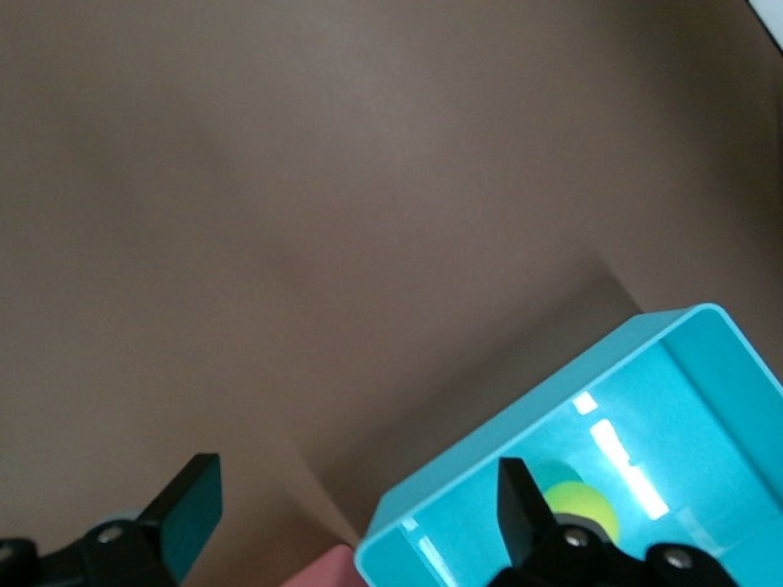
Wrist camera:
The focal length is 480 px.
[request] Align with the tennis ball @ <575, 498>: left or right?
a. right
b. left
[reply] a
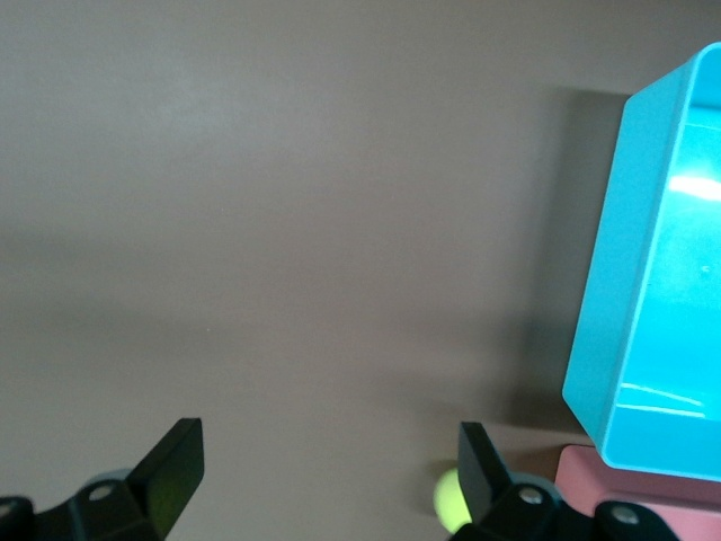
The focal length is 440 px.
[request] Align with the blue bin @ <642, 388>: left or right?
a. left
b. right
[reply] b
